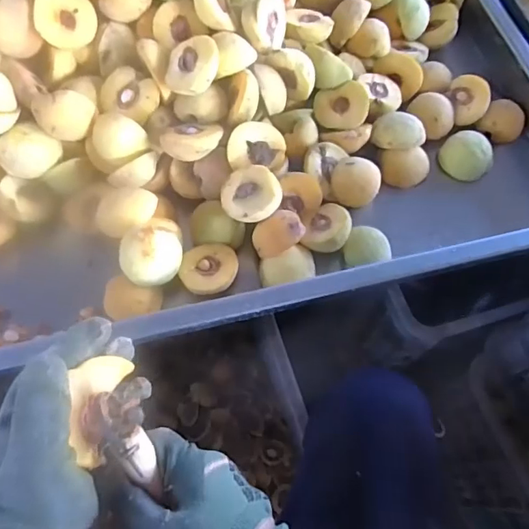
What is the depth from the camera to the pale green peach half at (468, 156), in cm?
58.6
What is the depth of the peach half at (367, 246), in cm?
54.4
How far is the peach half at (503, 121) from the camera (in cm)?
61.1
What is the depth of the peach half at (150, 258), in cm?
47.7
